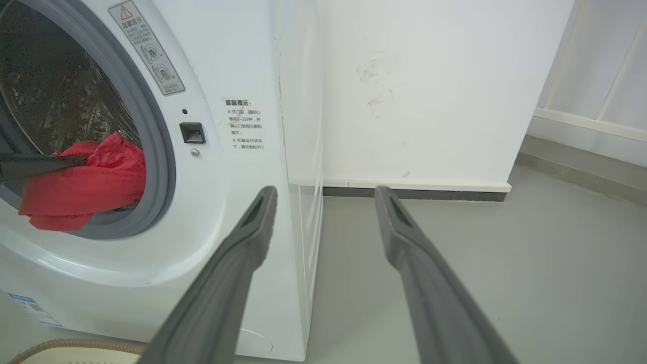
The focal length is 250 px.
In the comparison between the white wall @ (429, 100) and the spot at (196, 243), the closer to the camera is the spot at (196, 243).
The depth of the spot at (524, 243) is 754mm.
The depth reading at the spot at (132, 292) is 397mm.
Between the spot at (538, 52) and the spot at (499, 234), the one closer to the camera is the spot at (538, 52).
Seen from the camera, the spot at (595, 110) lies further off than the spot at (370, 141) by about 206mm.
